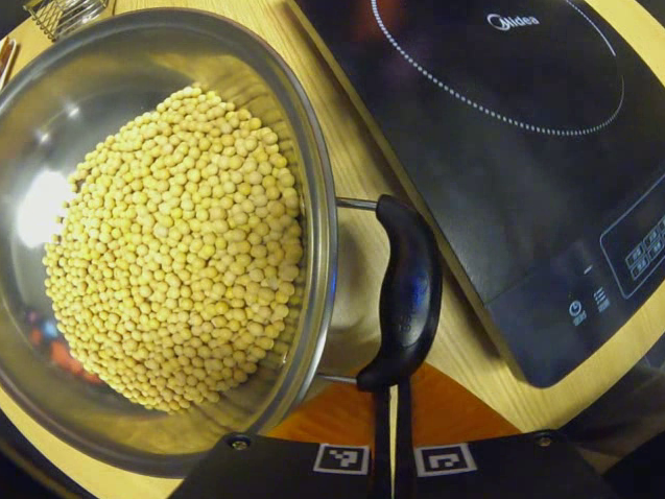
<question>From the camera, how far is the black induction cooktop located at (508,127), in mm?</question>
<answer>136 millimeters</answer>
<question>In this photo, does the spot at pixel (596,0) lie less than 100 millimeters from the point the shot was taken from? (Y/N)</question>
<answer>N</answer>
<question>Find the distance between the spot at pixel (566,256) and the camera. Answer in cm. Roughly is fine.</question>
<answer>13 centimeters</answer>
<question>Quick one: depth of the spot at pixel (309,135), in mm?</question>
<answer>112 millimeters</answer>
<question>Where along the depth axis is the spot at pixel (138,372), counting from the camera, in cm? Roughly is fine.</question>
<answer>16 centimeters</answer>
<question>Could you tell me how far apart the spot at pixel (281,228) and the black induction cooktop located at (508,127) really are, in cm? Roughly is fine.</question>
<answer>13 centimeters</answer>
